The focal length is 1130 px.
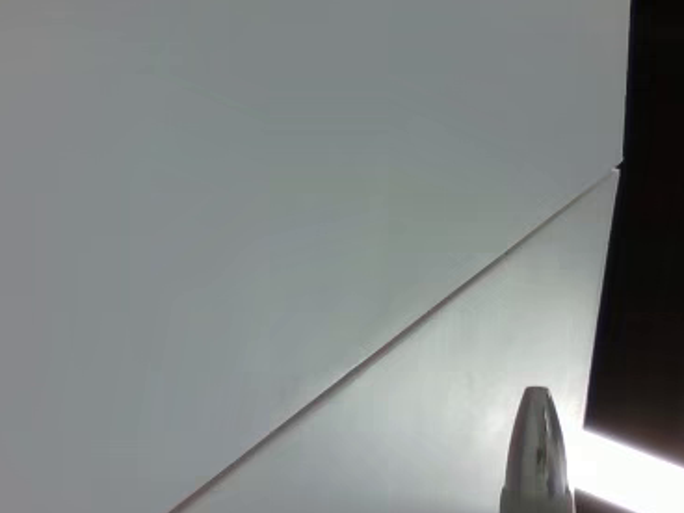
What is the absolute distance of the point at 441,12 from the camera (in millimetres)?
678

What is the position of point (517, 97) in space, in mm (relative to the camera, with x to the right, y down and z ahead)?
(120, -109, 793)

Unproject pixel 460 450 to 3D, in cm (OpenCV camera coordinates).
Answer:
(9.2, 15.3, 89.7)

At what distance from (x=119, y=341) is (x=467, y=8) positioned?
0.311m

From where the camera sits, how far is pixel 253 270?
60.3 cm

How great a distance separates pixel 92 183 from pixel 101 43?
0.061 meters

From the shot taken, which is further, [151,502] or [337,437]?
[337,437]

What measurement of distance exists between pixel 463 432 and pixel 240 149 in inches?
15.98

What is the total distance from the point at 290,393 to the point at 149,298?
0.503 ft

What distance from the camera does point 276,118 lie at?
580mm

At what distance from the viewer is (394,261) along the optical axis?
28.45 inches

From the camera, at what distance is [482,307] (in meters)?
0.852

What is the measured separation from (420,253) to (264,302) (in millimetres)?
161

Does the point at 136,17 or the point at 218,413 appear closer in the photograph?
the point at 136,17

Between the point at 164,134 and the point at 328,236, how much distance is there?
0.159 m

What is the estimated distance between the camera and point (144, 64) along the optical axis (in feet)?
1.630

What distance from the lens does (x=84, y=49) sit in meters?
0.468

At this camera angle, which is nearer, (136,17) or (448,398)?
(136,17)

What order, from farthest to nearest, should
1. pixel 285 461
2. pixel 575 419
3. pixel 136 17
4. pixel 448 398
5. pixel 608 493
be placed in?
pixel 608 493
pixel 575 419
pixel 448 398
pixel 285 461
pixel 136 17

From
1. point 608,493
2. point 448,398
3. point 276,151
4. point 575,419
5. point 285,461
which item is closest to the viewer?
point 276,151

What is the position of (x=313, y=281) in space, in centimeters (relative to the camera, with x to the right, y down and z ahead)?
(-1.7, 1.5, 65.3)

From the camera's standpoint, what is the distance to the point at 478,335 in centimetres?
86.1

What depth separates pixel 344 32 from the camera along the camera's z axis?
607mm
